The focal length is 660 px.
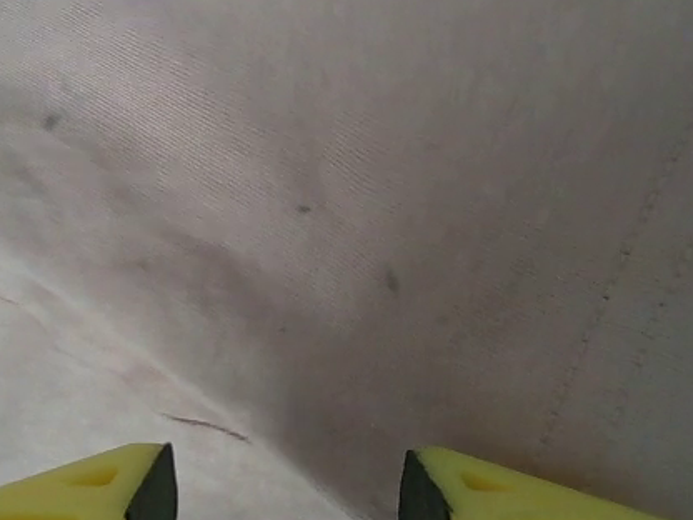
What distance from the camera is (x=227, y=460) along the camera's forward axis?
127 millimetres

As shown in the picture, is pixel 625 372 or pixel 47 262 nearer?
pixel 625 372

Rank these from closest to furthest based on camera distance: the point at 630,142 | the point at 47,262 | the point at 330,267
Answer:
the point at 630,142 → the point at 330,267 → the point at 47,262

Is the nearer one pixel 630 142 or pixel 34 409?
pixel 630 142

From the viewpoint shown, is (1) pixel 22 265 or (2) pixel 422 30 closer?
(2) pixel 422 30

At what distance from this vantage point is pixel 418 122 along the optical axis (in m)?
0.102

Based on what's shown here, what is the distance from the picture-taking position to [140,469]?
0.260 feet

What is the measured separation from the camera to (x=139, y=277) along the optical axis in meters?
0.128

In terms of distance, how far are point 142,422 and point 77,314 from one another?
2.7 cm

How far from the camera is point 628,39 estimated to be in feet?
0.292

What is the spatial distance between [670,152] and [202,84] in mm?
75

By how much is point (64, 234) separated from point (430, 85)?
83 mm

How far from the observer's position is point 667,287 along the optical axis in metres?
0.093

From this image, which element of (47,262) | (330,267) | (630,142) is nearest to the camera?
(630,142)

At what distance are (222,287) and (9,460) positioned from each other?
8.3 centimetres

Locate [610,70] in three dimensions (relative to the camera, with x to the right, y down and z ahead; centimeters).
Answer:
(3.5, -2.5, 9.1)

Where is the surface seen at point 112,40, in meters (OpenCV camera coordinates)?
(-0.045, -0.042, 0.121)

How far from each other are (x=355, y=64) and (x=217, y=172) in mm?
32

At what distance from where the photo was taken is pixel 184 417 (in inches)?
5.09

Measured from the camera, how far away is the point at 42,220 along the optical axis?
136 millimetres

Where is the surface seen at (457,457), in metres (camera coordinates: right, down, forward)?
(0.014, 0.026, 0.088)

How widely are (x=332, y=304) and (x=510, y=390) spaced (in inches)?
1.25

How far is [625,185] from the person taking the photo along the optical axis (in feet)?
0.304
